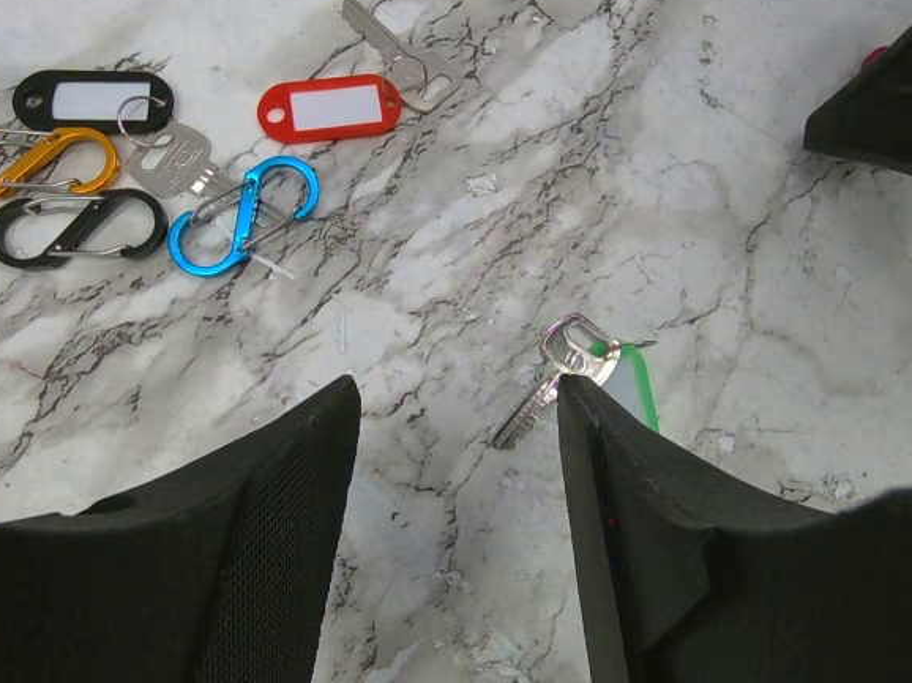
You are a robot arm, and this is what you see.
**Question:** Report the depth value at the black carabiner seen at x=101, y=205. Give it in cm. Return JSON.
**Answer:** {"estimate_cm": 19.1}

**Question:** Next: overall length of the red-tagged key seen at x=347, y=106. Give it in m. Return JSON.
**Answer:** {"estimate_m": 0.049}

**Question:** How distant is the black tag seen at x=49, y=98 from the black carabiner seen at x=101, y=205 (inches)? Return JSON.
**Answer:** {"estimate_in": 1.7}

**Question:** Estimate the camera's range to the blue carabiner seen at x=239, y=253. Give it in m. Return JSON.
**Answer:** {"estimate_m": 0.195}

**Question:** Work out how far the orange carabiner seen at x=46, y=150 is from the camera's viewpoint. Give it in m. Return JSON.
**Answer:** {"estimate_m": 0.193}

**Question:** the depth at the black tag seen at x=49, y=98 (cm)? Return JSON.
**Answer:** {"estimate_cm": 19.8}

